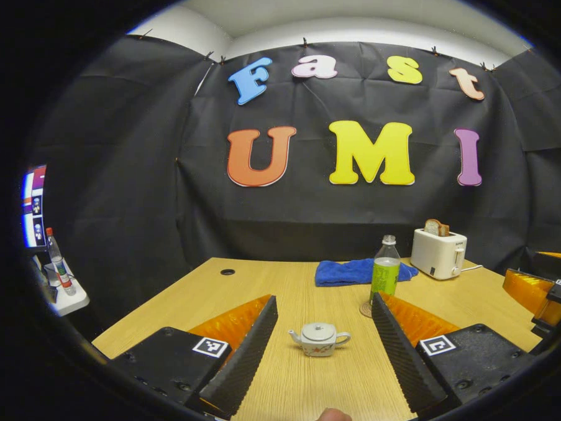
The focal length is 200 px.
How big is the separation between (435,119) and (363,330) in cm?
92.6

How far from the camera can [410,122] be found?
24.35 inches

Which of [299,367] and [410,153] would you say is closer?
[299,367]

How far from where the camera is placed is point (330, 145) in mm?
731

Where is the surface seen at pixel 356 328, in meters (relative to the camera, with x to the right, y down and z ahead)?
(0.141, 0.272, 0.315)

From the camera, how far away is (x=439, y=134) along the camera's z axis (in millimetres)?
574

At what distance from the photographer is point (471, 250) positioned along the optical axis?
0.53 meters

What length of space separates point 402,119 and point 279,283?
33.57 inches

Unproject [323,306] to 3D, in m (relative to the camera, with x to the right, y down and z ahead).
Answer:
(0.093, 0.264, 0.420)

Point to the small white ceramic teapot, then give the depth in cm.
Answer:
[319, 339], 23.3 cm

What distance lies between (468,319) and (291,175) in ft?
2.58

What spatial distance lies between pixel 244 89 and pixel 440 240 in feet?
3.71

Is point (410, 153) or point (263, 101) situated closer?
point (410, 153)

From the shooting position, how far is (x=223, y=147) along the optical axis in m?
0.84

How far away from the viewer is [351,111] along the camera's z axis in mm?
697

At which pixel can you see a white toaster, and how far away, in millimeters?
(437, 253), 443 millimeters

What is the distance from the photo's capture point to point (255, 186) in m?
0.81

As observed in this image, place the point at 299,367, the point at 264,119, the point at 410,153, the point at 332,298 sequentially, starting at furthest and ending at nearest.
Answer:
1. the point at 264,119
2. the point at 410,153
3. the point at 332,298
4. the point at 299,367

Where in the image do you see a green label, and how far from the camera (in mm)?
(386, 270), 335 mm

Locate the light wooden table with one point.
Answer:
(298, 385)

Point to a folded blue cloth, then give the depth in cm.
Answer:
[355, 272], 56.2 cm

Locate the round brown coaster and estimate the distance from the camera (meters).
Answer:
(366, 309), 0.372 meters

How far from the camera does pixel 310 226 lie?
74.6 cm
